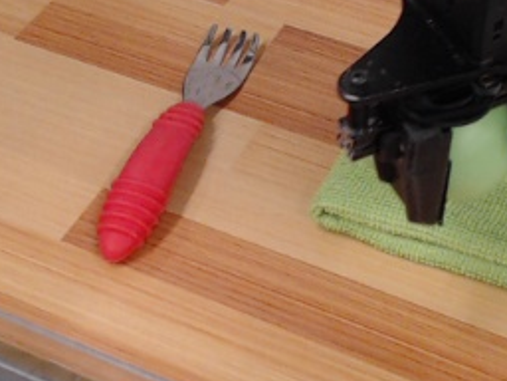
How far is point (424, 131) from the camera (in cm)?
34.9
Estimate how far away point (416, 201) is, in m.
0.372
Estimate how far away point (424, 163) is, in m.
0.357
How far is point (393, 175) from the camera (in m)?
0.396
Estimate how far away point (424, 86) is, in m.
0.341
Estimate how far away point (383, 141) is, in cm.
35.7
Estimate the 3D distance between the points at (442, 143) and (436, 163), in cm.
0.8
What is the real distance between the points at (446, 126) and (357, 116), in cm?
2.8
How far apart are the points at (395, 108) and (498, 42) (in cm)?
3.5
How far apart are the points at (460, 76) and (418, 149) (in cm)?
2.5
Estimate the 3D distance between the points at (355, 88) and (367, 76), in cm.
0.6
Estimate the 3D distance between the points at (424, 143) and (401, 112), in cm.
1.2
